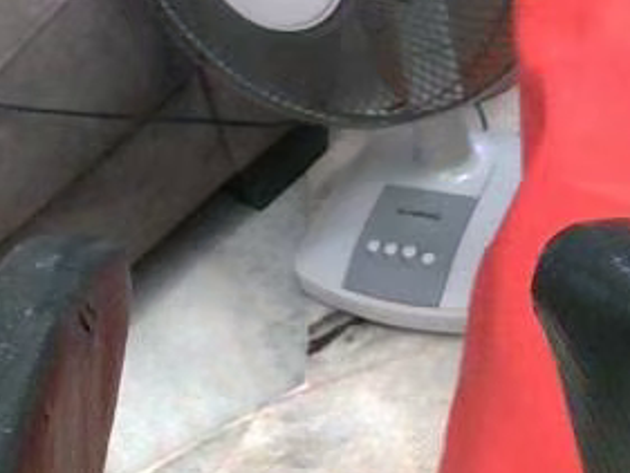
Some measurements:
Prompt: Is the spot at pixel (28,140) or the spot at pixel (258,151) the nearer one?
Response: The spot at pixel (28,140)

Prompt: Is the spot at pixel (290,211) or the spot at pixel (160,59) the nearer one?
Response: The spot at pixel (160,59)

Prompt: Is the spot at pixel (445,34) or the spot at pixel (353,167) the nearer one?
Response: The spot at pixel (445,34)

